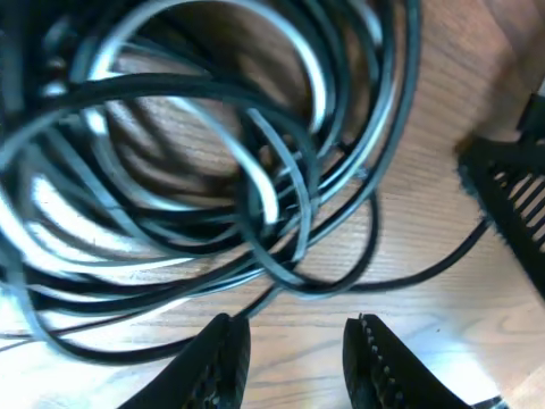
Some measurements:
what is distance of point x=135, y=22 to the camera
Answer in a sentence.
The depth of point x=135, y=22 is 9 centimetres.
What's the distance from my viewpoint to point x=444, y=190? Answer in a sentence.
The distance between the lens and point x=444, y=190 is 20 centimetres.
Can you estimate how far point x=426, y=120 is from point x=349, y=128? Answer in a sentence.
A string stretched from point x=349, y=128 to point x=426, y=120 would measure 4 centimetres.
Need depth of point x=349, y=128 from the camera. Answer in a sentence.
Point x=349, y=128 lies at roughly 14 centimetres from the camera.
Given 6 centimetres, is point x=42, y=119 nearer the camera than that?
No.
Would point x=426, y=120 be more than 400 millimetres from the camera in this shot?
No.
